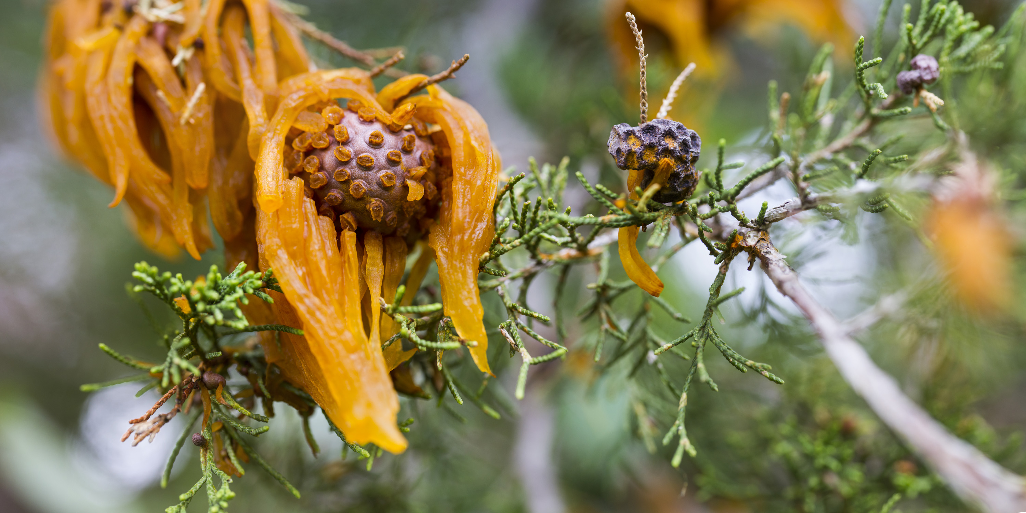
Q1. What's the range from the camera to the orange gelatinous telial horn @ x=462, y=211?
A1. 2.8 inches

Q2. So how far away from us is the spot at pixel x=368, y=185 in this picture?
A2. 2.8 inches

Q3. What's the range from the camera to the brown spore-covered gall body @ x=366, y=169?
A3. 2.8 inches

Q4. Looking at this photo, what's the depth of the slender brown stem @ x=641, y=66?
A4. 2.7 inches

